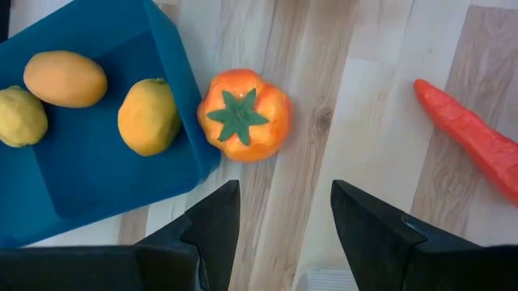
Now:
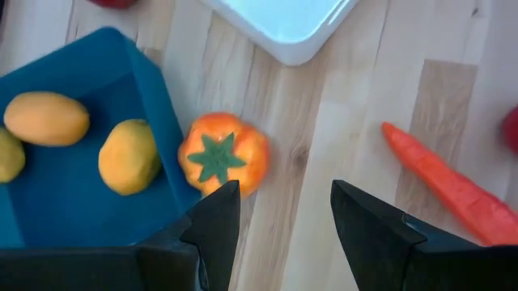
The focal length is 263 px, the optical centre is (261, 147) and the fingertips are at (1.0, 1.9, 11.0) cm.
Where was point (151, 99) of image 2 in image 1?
[169, 54]
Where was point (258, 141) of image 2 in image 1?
[280, 99]
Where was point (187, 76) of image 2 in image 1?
[204, 33]
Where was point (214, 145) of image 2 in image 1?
[235, 102]
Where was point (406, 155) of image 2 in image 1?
[439, 114]
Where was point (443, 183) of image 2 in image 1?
[479, 144]
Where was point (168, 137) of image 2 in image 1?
[187, 96]
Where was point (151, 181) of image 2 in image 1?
[171, 142]
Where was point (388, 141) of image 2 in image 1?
[421, 100]
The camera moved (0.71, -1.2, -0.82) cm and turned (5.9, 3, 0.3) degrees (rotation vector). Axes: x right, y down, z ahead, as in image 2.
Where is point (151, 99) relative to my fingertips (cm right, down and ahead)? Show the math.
In image 1: (169, 54)
Lens distortion: small
With the camera's turn undone = (169, 54) rotated by (-5.9, -3, -0.3) degrees = (156, 83)
Disparity in y = 83 - 99 = -16 px
Pixels from centre = 83 - 147 = -64 px
Depth = (focal length * move down - pixels from centre * move ahead) / disparity = (263 * (-1.2) - (-64) * (-0.82)) / (-16) = (-315.6 - 52.48) / (-16) = -368.08 / (-16) = 23.0 cm
Right of the camera = (x - centre x) * depth / focal length = (151 - 261) * 23.0 / 263 = -9.6 cm
Down from the camera = (y - centre y) * depth / focal length = (99 - 147) * 23.0 / 263 = -4.2 cm
From the fingertips = (right, down, depth) - fingertips = (-9.6, -4.2, 23.0) - (1.0, 1.9, 11.0) = (-10.6, -6.1, 12.0) cm
Between the fingers? no
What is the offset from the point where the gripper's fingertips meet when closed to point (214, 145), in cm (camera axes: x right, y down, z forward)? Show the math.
In image 1: (235, 102)
Lens distortion: small
With the camera's turn undone = (235, 102) rotated by (-5.9, -3, -0.3) degrees = (221, 129)
Disparity in y = 129 - 145 = -16 px
Pixels from centre = 129 - 147 = -18 px
Depth = (focal length * move down - pixels from centre * move ahead) / disparity = (263 * (-1.2) - (-18) * (-0.82)) / (-16) = (-315.6 - 14.76) / (-16) = -330.36 / (-16) = 20.6 cm
Right of the camera = (x - centre x) * depth / focal length = (214 - 261) * 20.6 / 263 = -3.7 cm
Down from the camera = (y - centre y) * depth / focal length = (145 - 147) * 20.6 / 263 = -0.2 cm
From the fingertips = (right, down, depth) - fingertips = (-3.7, -0.2, 20.6) - (1.0, 1.9, 11.0) = (-4.7, -2.1, 9.6) cm
Between the fingers? no
